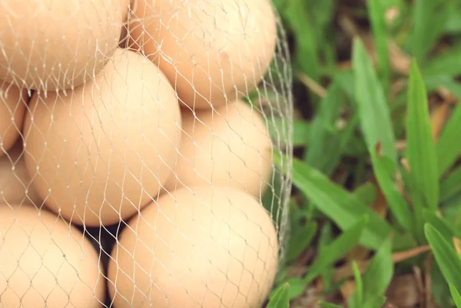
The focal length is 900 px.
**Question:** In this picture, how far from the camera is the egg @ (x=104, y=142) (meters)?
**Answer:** 0.263 meters from the camera.

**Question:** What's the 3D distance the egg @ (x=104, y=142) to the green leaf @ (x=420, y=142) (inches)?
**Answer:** My estimate is 4.5 inches.

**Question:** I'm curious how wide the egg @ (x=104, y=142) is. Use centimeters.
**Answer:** 4.6 centimeters

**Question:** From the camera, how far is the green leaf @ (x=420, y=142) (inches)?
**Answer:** The camera is 12.2 inches from the green leaf @ (x=420, y=142).

